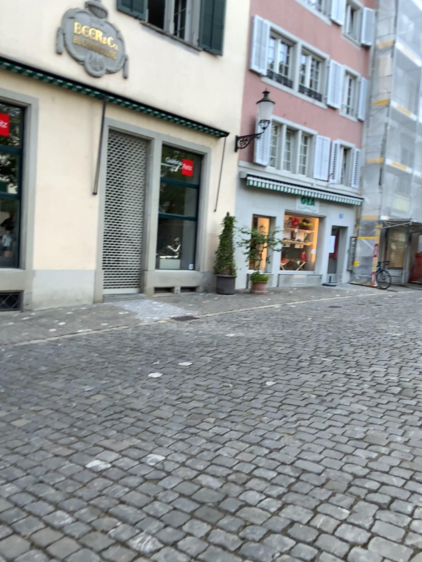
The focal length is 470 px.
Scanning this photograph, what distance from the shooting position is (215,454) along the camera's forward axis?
3.03 m

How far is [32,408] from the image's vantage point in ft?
12.9

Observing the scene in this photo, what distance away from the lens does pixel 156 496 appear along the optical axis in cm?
254

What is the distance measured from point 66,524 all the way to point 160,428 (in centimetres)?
125

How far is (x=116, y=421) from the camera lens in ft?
12.0

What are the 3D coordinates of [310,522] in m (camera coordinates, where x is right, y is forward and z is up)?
(0.48, 2.27, -1.19)

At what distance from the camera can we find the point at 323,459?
2.94m

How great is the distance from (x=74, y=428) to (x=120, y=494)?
1095 millimetres

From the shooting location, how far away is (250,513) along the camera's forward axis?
236 centimetres

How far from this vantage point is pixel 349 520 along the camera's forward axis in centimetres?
229

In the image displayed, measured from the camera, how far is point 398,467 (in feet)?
9.27

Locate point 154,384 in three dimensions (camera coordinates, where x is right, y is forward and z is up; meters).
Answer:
(-0.58, 4.65, -1.05)

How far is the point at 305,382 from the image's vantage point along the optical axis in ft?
15.1

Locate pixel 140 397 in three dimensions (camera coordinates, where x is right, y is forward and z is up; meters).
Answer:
(-0.65, 4.23, -1.07)
